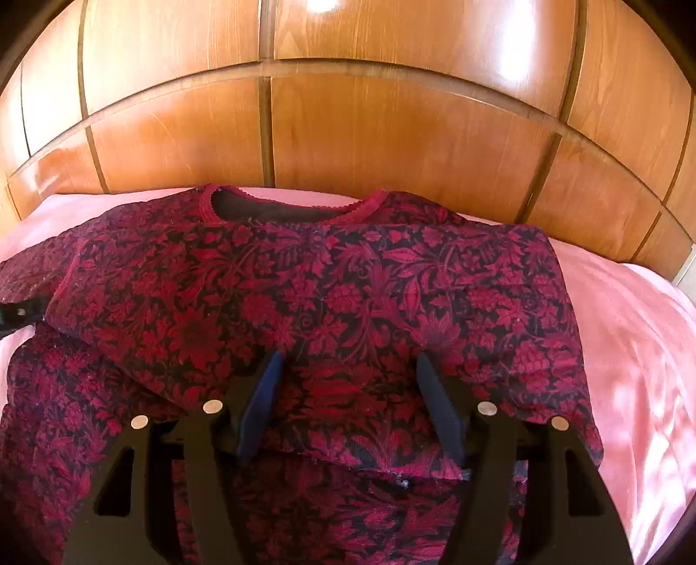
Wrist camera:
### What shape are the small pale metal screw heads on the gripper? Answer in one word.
Round

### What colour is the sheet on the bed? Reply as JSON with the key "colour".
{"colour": "pink"}

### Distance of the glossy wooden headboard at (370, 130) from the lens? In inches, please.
10.7 in.

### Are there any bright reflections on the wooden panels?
Yes, light is reflecting brightly off the upper wooden panels.

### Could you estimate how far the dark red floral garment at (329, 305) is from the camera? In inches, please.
5.4 in.

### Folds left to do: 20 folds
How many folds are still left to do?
20 folds

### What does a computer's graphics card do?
It processes images and video so they can be shown on a screen.

